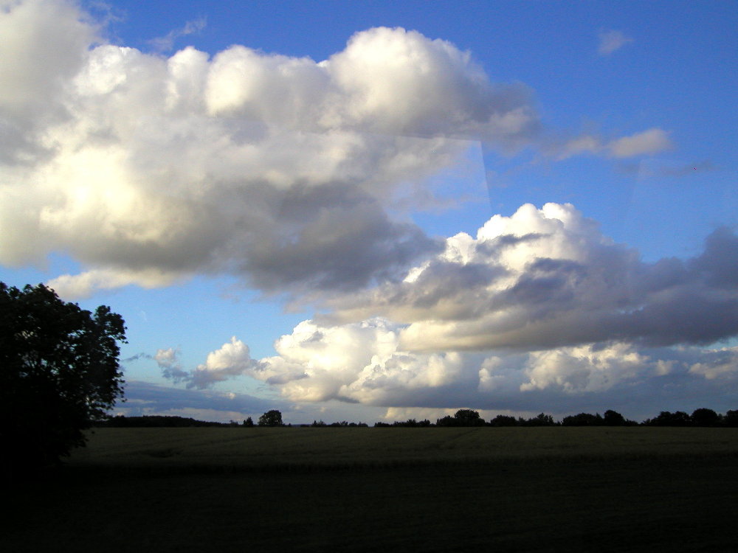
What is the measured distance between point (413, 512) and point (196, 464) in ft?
70.9

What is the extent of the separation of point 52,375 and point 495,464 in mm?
26927

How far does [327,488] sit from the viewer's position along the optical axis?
29.8m

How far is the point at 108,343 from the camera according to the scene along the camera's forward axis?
37.1 m

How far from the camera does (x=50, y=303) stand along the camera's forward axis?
116 feet

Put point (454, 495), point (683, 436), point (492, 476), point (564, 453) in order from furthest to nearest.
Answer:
point (683, 436), point (564, 453), point (492, 476), point (454, 495)

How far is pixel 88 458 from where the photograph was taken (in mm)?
44688

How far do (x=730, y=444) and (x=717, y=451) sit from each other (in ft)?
23.0

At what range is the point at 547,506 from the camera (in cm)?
2345

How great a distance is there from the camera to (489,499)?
25484 millimetres

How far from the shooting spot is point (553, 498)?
25344 millimetres

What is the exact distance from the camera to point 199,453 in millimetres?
47781

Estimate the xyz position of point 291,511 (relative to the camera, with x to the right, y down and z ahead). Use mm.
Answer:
(-2982, 9088, 23734)

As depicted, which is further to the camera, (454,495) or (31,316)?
(31,316)

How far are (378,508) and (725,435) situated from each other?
4885cm

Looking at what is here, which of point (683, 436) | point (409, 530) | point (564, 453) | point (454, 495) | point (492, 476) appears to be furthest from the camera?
point (683, 436)

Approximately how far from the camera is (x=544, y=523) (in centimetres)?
2020

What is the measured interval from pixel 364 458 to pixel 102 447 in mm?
27627

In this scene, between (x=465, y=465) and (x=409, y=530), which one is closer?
(x=409, y=530)

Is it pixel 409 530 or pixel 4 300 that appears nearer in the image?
pixel 409 530

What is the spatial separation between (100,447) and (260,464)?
2350 centimetres

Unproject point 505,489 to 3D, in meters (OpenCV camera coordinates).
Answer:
(6.33, 9.84, 28.38)

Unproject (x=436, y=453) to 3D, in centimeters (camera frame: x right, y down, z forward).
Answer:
(504, 1320, 4584)
